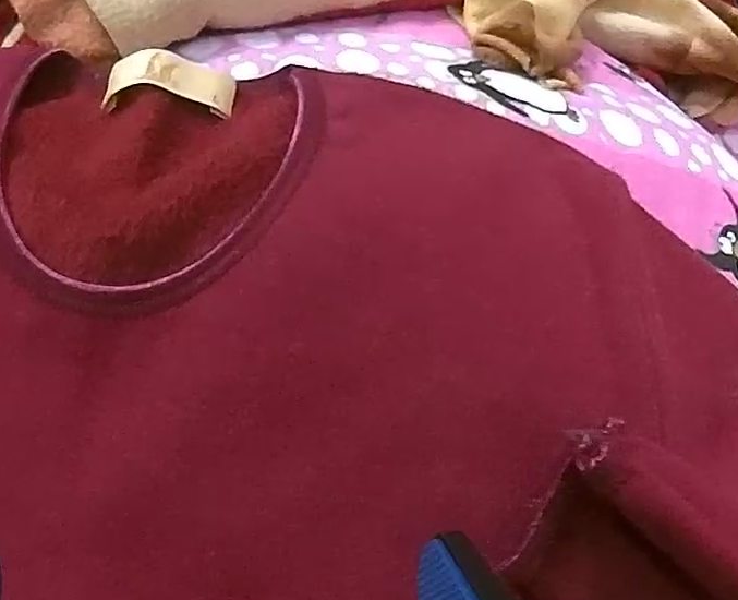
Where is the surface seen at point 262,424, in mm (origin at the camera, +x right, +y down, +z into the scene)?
(-25, 29, 155)

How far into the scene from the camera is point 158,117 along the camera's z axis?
0.622 ft

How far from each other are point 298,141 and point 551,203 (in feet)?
0.255

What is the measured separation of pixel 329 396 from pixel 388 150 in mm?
78

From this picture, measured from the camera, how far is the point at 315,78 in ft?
0.703

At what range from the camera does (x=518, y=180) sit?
0.658 ft

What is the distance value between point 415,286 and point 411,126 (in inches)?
2.32

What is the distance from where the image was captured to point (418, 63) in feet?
0.846

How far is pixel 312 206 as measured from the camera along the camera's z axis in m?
0.178

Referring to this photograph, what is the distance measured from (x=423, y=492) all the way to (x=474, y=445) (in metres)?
0.017

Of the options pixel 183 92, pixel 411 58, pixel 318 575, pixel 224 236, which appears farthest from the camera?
pixel 411 58

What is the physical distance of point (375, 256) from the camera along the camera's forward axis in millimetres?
175

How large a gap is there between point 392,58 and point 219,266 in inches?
5.29

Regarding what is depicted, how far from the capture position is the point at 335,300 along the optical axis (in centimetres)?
16.8

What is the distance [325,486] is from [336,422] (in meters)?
0.015

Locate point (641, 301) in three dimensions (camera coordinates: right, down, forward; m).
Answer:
(0.079, -0.001, 0.182)

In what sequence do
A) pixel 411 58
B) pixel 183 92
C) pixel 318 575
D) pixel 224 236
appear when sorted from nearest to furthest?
pixel 318 575 → pixel 224 236 → pixel 183 92 → pixel 411 58

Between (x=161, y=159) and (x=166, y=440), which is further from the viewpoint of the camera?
(x=161, y=159)

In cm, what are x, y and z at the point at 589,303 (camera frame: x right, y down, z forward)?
(6.2, 0.0, 18.0)

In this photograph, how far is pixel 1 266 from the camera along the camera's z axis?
162mm

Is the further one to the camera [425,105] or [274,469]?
[425,105]

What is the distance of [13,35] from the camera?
213mm

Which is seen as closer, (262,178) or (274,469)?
(274,469)
